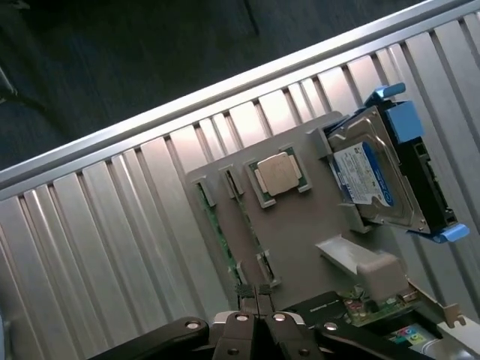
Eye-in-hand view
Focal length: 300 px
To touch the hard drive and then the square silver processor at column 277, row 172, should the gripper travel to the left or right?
left
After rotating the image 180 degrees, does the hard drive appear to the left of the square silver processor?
yes
